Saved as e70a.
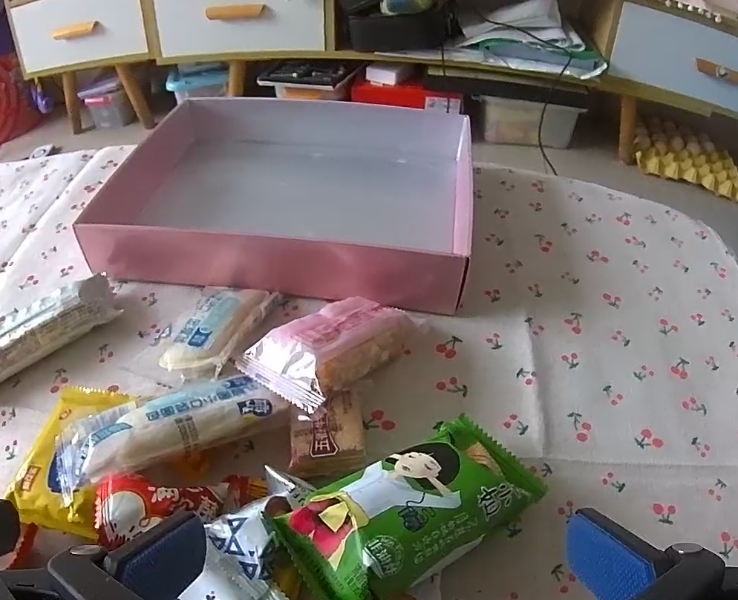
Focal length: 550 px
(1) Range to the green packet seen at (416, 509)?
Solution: About 189 mm from the camera.
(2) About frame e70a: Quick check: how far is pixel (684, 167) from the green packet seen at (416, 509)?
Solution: About 1170 mm.
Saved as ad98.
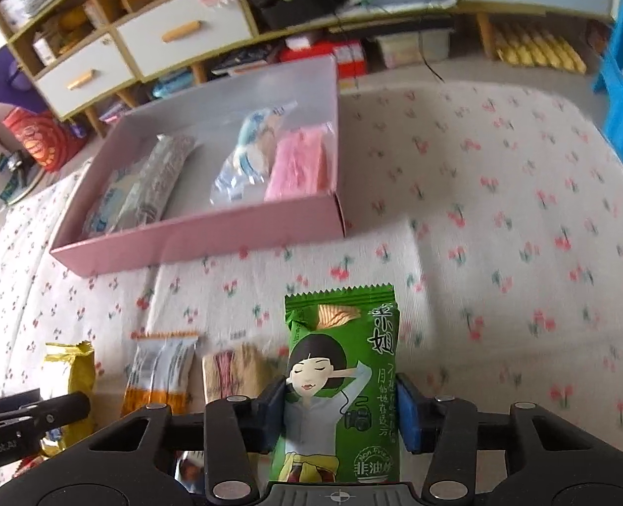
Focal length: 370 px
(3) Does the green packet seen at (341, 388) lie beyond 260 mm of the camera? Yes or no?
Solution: No
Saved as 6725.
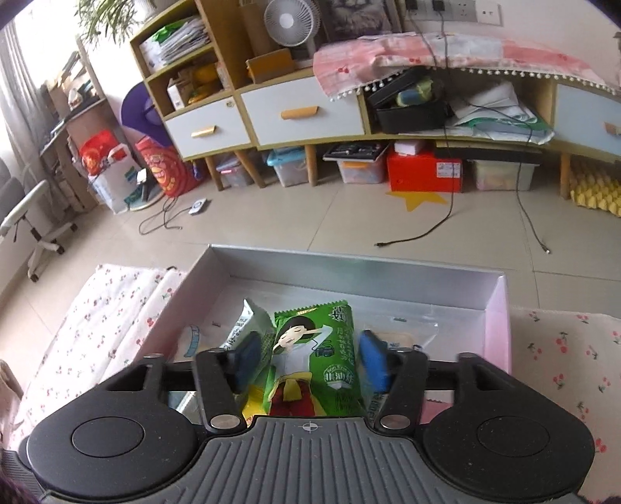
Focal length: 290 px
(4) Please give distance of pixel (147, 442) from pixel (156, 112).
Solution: Around 1274 mm, point to point.
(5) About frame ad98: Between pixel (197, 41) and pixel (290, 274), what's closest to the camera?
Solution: Pixel (290, 274) is in front.
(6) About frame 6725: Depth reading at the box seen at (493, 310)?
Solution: Maybe 171 mm.
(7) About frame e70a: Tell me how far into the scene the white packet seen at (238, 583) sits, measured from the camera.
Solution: The white packet seen at (238, 583) sits about 192 mm away.
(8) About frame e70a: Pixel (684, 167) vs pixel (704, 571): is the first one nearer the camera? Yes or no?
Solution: No
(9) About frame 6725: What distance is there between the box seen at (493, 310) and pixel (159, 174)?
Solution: Approximately 1426 mm.
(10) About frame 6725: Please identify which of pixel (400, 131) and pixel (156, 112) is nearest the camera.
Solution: Pixel (400, 131), I think.
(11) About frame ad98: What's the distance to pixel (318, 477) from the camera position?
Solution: I'd say 100 mm.
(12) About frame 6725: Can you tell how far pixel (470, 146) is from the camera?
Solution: Maybe 644 mm.
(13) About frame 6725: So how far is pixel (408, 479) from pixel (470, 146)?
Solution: I'd say 815 mm.
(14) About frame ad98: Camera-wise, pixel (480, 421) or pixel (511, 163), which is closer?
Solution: Pixel (480, 421) is nearer the lens.
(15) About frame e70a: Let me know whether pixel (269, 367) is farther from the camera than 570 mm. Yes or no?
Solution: No
